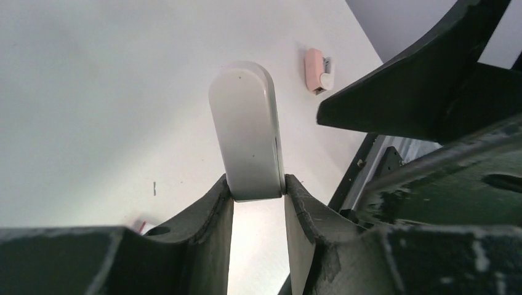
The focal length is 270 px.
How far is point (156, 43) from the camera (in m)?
0.267
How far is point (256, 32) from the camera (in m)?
0.350
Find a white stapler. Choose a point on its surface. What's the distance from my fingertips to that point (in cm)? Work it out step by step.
Where the fingertips would meet: pixel (259, 180), depth ≈ 14.9 cm
White stapler: pixel (246, 122), depth ≈ 10.2 cm
Forward = object depth - fingertip depth = 10.2 - 14.9 = -4.7 cm
Right of the fingertips ≈ -0.4 cm
Down from the fingertips ≈ -2.8 cm
Distance = √(forward² + right² + down²) = √((-4.7)² + (-0.4)² + (-2.8)²) = 5.5 cm
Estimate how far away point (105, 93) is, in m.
0.232
